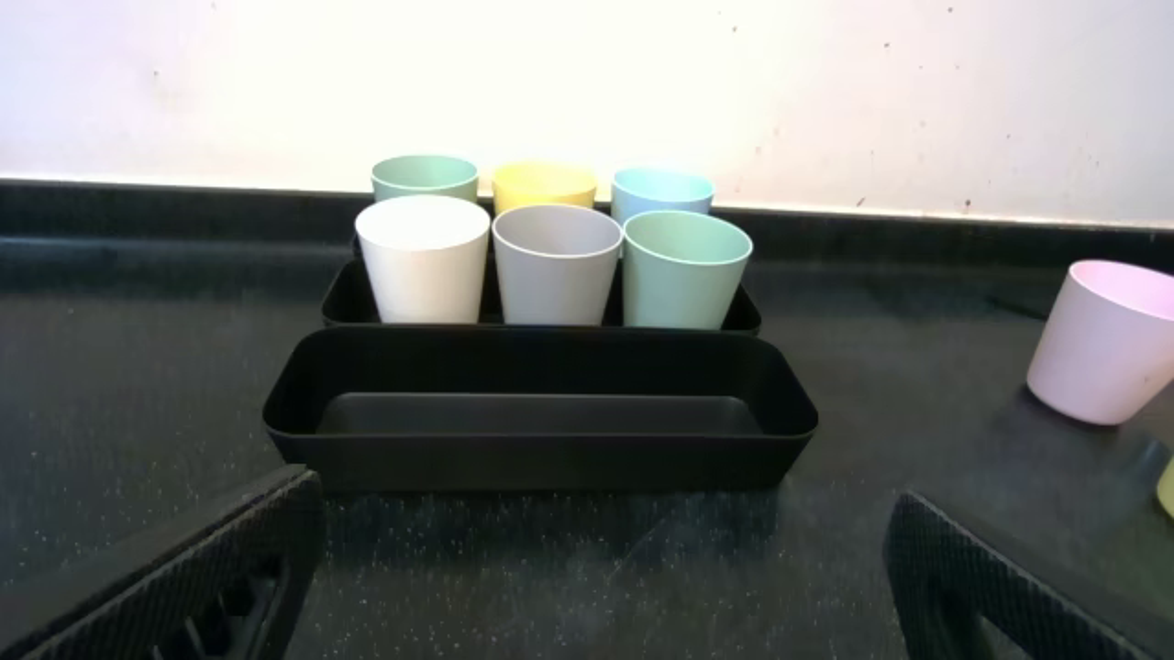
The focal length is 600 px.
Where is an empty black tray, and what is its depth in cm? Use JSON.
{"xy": [542, 413], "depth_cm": 34.4}
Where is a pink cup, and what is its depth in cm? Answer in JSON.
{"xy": [1105, 343], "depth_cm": 35.4}
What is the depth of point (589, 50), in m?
0.445
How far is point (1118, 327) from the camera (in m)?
0.345
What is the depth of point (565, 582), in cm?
25.4
